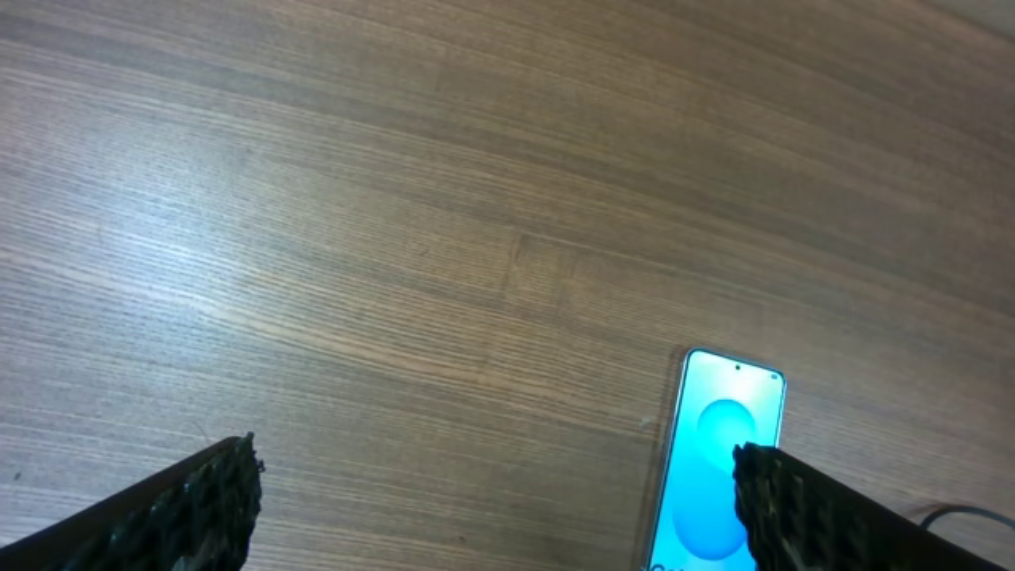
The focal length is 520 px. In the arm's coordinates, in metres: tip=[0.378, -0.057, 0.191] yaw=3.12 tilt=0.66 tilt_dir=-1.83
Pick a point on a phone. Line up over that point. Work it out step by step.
Phone: at (731, 394)
Where the gripper would land: (440, 409)
Offset right in the picture: about 0.181 m
Offset up in the picture: about 0.010 m
Picture right, in the arm's axes = (cos(yaw), sin(yaw)) = (cos(3.12), sin(3.12)) = (-1.000, 0.022)
Picture up, in the arm's axes = (-sin(yaw), cos(yaw)) = (-0.022, -1.000)
Move = offset right * picture right + offset up * picture up = 0.181 * (-1.000, 0.022) + 0.010 * (-0.022, -1.000) = (-0.181, -0.006) m
Target = tip + move = (0.378, -0.057) + (-0.181, -0.006) = (0.197, -0.063) m
Length of the move = sqrt((-0.181)^2 + (-0.006)^2) = 0.181 m
Lined up to begin with (within 0.02 m)? 0.181 >= 0.02, so no
